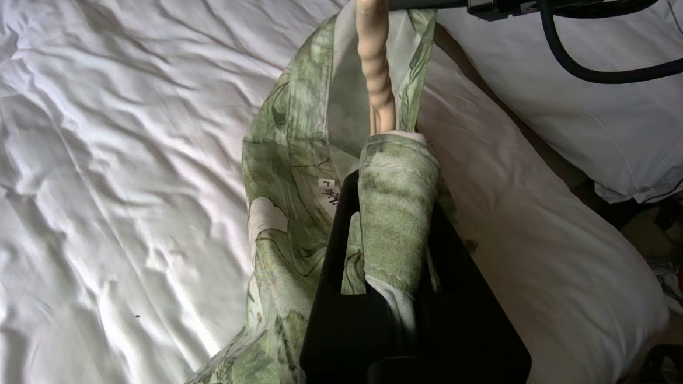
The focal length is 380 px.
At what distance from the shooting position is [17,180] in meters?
0.378

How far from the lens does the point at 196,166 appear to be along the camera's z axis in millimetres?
432

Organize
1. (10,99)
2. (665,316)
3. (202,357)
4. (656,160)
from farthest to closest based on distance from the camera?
(656,160), (665,316), (10,99), (202,357)

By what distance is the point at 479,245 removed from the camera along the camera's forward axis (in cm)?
45.2

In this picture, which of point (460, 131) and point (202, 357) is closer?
point (202, 357)

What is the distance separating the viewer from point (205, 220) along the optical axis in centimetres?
40.1

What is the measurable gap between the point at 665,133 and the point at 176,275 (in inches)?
42.57

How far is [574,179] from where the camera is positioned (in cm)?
120.5

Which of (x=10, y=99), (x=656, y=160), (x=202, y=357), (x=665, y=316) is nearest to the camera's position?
(x=202, y=357)

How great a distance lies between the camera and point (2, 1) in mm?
481

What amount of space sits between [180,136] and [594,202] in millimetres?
1255

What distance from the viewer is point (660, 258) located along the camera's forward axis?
51.77 inches

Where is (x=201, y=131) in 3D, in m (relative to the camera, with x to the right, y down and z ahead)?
(-0.167, -0.072, 0.454)

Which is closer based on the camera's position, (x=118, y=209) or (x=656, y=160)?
(x=118, y=209)

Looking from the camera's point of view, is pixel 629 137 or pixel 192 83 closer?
pixel 192 83

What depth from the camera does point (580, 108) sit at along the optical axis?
99.2 cm

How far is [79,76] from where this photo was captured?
0.450 metres

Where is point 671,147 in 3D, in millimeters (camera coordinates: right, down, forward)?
(781, -104, 875)

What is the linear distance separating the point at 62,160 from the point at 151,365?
9.22 inches

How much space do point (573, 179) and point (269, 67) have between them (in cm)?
109.4

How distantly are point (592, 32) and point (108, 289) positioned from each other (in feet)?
3.976

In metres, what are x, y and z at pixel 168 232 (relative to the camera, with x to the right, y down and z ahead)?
(-0.175, 0.041, 0.387)

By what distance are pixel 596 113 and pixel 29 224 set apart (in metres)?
1.158
